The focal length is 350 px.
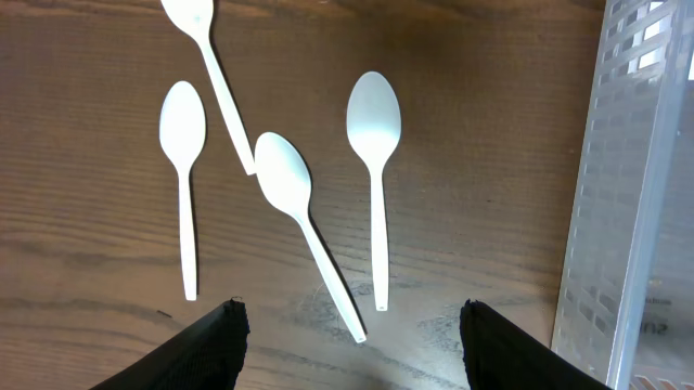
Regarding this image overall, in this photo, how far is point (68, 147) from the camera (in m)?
0.281

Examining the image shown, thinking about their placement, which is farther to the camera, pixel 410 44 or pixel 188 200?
pixel 188 200

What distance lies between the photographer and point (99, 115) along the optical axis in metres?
0.275

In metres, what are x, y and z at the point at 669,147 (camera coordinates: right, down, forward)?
(0.133, -0.020, 0.145)

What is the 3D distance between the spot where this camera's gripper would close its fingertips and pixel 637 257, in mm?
137

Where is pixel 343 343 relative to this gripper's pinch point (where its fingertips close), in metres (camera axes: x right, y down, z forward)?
(-0.004, 0.079, 0.171)

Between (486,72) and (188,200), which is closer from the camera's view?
(486,72)

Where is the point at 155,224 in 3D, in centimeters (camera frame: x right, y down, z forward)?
(-15.4, 2.3, 27.8)

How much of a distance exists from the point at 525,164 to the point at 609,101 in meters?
0.058

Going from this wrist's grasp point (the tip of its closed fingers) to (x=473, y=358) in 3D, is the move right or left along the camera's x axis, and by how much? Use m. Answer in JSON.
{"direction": "right", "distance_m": 0.032}

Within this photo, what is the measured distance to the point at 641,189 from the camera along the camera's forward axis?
0.150 metres

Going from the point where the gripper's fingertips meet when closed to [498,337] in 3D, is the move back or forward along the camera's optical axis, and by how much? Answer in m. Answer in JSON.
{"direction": "back", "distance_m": 0.022}

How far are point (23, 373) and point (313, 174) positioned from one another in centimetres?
32.1

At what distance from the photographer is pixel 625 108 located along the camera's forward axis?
0.177 m

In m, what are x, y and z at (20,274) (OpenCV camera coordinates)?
(-0.285, 0.068, 0.301)

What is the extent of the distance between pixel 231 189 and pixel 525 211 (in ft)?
0.691

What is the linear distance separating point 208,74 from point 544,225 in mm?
261

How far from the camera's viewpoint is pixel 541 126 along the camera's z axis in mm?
231

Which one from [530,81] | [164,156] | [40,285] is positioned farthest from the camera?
[40,285]

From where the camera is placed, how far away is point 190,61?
259 millimetres

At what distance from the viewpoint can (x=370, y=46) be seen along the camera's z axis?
24.0 centimetres

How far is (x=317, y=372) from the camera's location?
0.272 metres

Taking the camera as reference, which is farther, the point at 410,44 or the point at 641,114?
the point at 410,44

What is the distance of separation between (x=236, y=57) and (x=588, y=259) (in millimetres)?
263

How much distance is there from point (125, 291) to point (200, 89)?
0.177 m

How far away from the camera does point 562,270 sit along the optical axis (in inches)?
9.40

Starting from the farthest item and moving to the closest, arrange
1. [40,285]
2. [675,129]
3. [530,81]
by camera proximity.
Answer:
[40,285] → [530,81] → [675,129]
